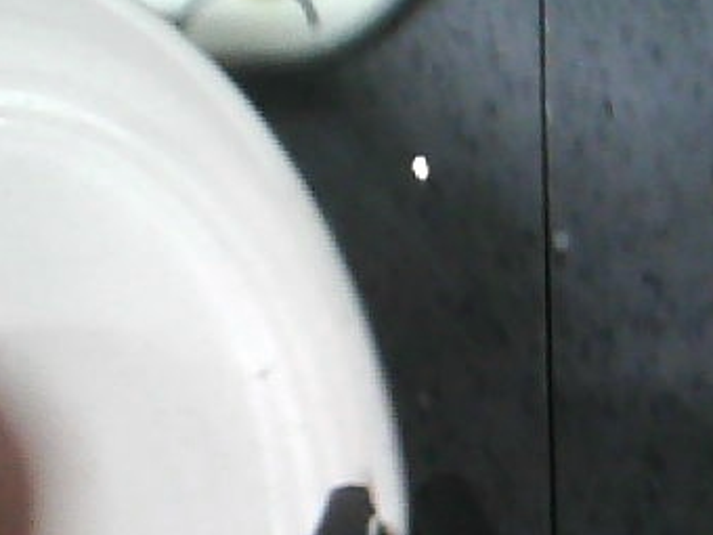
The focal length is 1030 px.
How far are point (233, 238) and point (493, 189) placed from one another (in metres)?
0.06

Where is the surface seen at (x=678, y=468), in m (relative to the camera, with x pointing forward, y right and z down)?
(0.179, 0.056, 0.035)

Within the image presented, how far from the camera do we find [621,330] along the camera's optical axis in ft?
0.62

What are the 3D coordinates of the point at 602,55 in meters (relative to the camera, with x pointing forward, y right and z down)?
(0.204, 0.049, -0.042)

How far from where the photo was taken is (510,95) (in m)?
0.21

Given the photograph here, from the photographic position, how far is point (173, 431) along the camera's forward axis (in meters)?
0.17

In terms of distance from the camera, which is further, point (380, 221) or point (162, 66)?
point (380, 221)

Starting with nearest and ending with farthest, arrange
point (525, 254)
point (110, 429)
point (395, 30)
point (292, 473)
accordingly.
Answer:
point (292, 473)
point (110, 429)
point (525, 254)
point (395, 30)

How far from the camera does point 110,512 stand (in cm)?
17.0

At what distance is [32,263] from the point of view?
0.19m

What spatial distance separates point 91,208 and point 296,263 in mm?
49

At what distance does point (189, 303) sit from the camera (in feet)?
0.56

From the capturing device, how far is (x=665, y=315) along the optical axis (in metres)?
0.19

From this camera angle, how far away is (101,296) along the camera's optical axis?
0.18m

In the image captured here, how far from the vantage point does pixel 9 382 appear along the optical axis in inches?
7.25

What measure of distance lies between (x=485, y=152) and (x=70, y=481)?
0.326 feet

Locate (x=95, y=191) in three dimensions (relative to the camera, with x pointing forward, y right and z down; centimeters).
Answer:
(18.3, -4.6, -1.3)

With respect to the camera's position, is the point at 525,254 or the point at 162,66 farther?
the point at 525,254

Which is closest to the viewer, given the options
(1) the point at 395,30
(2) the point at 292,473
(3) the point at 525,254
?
(2) the point at 292,473

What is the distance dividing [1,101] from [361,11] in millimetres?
71

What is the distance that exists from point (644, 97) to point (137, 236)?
0.327ft

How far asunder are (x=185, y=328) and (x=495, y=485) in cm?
6.3
